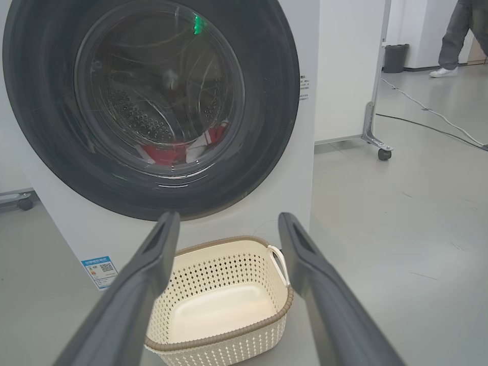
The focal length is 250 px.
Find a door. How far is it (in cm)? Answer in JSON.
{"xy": [274, 117], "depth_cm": 44.6}
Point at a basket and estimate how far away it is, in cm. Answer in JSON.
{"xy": [217, 340], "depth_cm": 38.3}
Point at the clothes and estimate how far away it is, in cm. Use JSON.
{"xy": [182, 149], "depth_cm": 54.5}
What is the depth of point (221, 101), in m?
0.486
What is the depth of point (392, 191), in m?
0.913
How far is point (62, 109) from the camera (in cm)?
41.6
